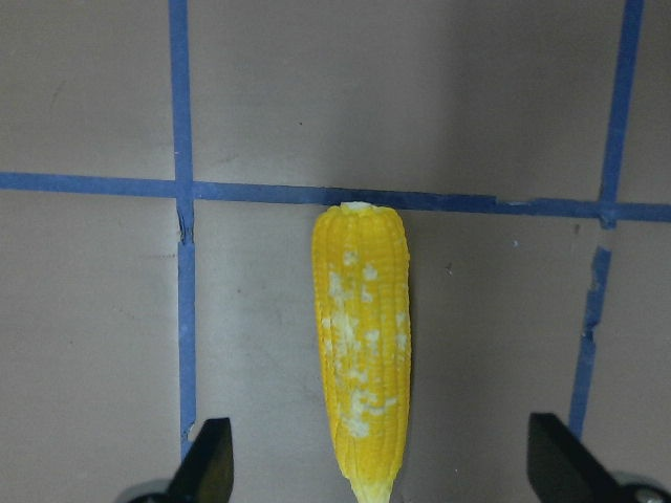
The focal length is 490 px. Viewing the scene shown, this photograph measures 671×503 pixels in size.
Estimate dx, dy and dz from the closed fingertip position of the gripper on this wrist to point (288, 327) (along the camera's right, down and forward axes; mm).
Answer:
(-42, -13, 130)

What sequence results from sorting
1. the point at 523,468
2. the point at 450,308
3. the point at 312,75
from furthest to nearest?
1. the point at 523,468
2. the point at 450,308
3. the point at 312,75

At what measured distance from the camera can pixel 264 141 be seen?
26.7 cm

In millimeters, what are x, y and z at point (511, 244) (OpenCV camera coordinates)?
(98, -5, 276)

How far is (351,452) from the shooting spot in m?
0.258

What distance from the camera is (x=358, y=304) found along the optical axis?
23.4 cm

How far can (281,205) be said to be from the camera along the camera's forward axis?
274 millimetres

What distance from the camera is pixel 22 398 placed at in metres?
0.304

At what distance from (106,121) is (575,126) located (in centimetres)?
25.4

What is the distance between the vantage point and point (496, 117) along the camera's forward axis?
261 mm

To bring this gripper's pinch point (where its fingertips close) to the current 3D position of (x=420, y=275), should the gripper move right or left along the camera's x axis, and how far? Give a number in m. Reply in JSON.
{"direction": "right", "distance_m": 0.035}

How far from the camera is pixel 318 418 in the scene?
0.302 m

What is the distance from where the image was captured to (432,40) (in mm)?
254

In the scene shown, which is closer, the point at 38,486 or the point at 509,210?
the point at 509,210

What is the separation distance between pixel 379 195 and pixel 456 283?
0.068 m

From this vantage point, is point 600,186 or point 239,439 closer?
point 600,186

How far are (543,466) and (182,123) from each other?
0.766 ft

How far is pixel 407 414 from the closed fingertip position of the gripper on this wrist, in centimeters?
11.1

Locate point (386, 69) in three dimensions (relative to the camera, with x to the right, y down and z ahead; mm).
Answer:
(25, -97, 257)

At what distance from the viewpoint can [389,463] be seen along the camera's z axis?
0.262m

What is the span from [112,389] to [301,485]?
13.4 centimetres

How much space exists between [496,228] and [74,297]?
0.249 m

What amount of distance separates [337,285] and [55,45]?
0.198 m

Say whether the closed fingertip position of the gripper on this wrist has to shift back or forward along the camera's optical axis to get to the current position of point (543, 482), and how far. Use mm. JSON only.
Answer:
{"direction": "back", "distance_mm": 26}

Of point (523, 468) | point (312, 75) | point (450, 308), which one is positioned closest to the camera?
point (312, 75)

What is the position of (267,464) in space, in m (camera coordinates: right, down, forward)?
(-0.045, 0.135, 0.310)
